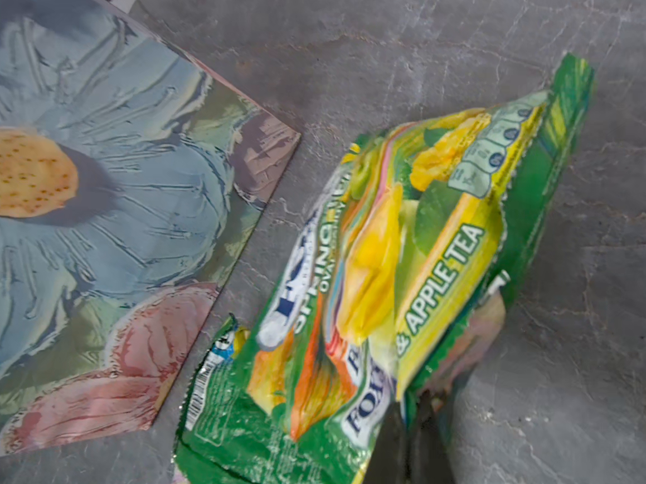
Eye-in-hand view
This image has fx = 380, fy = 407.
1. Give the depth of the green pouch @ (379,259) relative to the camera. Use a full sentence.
The picture puts the green pouch @ (379,259) at a depth of 12.5 centimetres.
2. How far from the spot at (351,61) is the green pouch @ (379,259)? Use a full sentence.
In the real scene, the green pouch @ (379,259) and the spot at (351,61) are separated by 16.3 centimetres, point to point.
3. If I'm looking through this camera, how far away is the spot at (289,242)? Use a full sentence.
The spot at (289,242) has a depth from the camera of 24.3 centimetres.
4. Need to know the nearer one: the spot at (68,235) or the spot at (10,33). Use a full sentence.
Between the spot at (68,235) and the spot at (10,33), the lens is nearest to the spot at (10,33).
